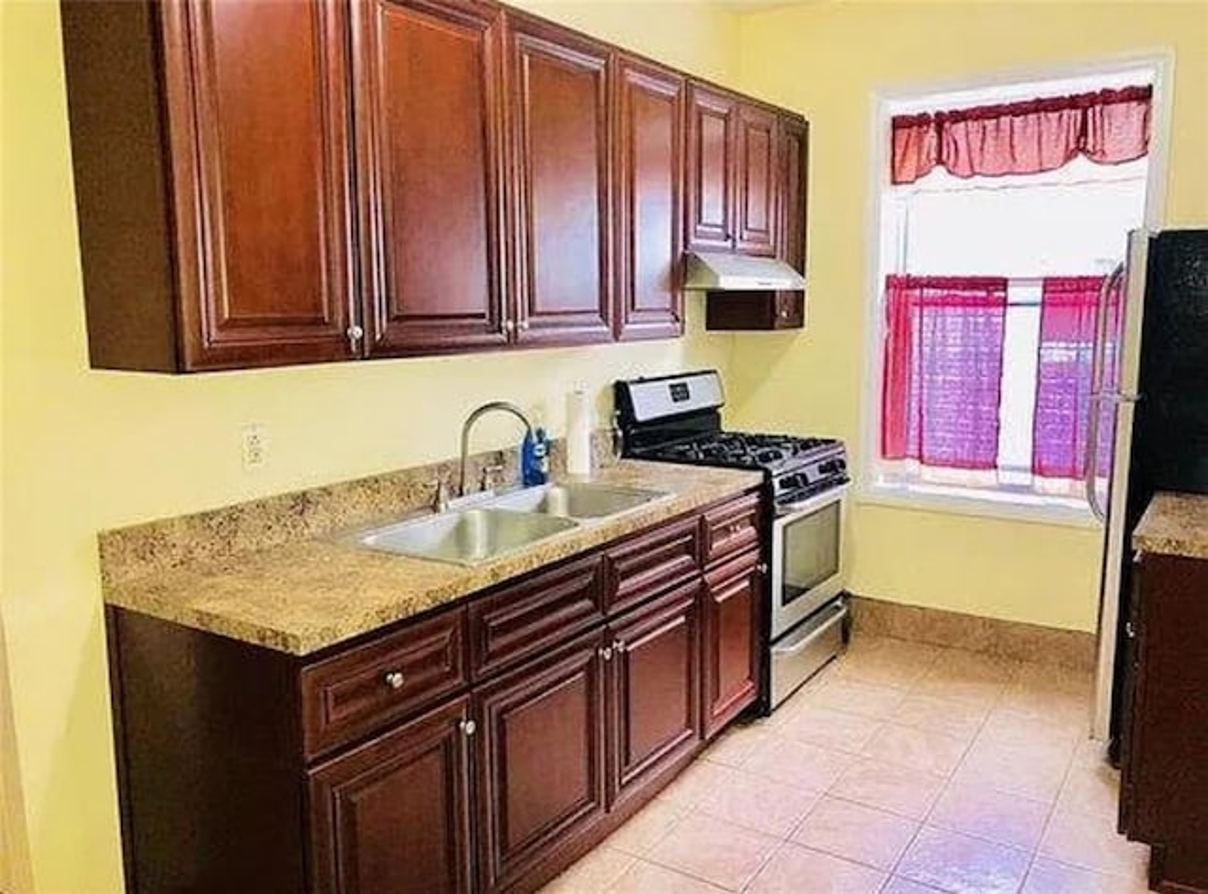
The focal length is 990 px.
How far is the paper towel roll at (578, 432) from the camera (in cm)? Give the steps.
Edges: (578, 388), (578, 476)
Physical span ≈ 30.2 cm
Apparent span = 476 - 388 = 88 px
Distance = focal length * physical span / apparent span = 990 * 30.2 / 88 = 339.8 cm
